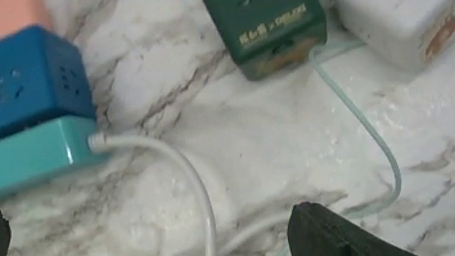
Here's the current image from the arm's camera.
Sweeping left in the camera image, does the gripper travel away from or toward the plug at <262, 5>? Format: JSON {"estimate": "away from"}
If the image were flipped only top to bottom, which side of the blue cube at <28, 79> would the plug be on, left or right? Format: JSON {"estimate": "right"}
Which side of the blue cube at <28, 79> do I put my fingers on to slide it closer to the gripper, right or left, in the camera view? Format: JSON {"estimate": "left"}
